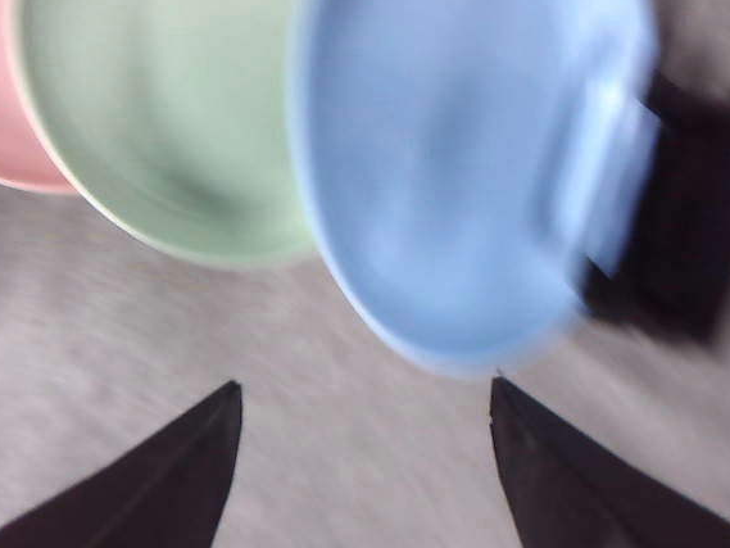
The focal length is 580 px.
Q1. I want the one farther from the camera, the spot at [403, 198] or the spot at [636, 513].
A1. Out of the spot at [403, 198] and the spot at [636, 513], the one further from the camera is the spot at [403, 198].

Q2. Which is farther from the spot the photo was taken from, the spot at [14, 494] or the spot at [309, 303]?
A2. In this photo, of the spot at [14, 494] and the spot at [309, 303], the more distant one is the spot at [14, 494].

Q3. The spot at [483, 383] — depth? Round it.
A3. The z-distance from the camera to the spot at [483, 383] is 31 centimeters.

